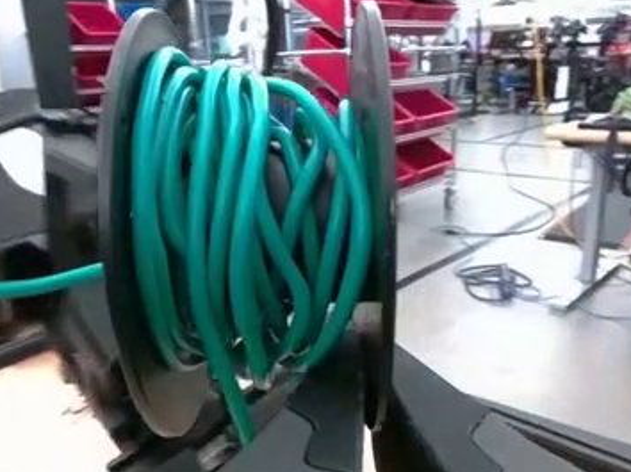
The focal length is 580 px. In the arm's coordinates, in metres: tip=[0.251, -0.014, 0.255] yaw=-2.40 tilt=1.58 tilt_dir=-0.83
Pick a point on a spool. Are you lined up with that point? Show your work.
Spool: at (170, 392)
Spot straight below the gripper: (368, 359)
Gap right in the picture ≈ -0.037 m
Gap up in the picture ≈ -0.007 m
Picture right, in the arm's axes = (cos(yaw), sin(yaw)) = (cos(-2.40), sin(-2.40)) = (-0.737, -0.675)
Picture up, in the arm's axes = (-sin(yaw), cos(yaw)) = (0.675, -0.737)
Move = gap right × picture right + gap up × picture up = -0.037 × (-0.737, -0.675) + (-0.007) × (0.675, -0.737) = (0.023, 0.030) m
New position = tip + move = (0.251, -0.014) + (0.023, 0.030) = (0.274, 0.016) m
Distance to move = √(0.023² + 0.030²) = 0.038 m
Lined up (within 0.02 m)? 0.038 ≥ 0.02, so no
